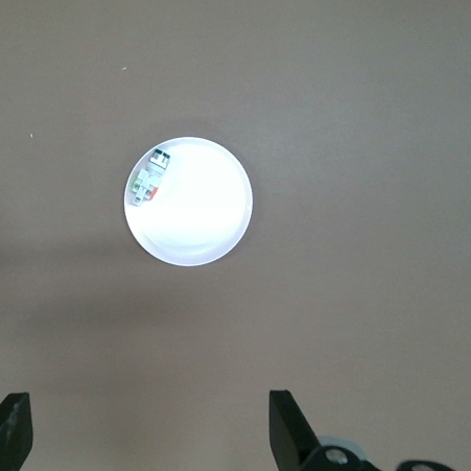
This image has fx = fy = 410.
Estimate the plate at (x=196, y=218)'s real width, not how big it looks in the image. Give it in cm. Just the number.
18.4
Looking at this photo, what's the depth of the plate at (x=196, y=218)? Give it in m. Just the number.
0.597
